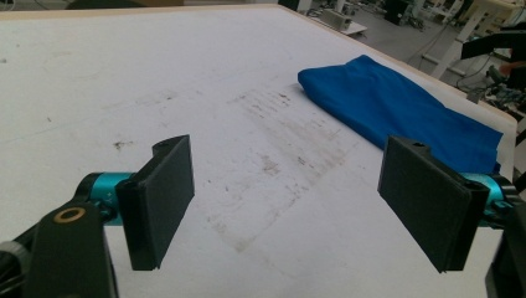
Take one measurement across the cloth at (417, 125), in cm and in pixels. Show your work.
Real span ≈ 21.9 cm
Opposite edges: (317, 68), (493, 170)
Span in pixels = √((493 − 317)² + (170 − 68)²) = 203 px
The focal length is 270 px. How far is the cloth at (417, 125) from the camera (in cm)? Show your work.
Depth = focal length × real span / span in pixels = 270 × 21.9 / 203 = 29.1 cm
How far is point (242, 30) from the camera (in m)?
0.452
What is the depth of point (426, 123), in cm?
32.4
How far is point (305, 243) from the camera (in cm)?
16.9
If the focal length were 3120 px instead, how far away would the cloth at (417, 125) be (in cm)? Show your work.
Depth = focal length × real span / span in pixels = 3120 × 21.9 / 203 = 336.6 cm
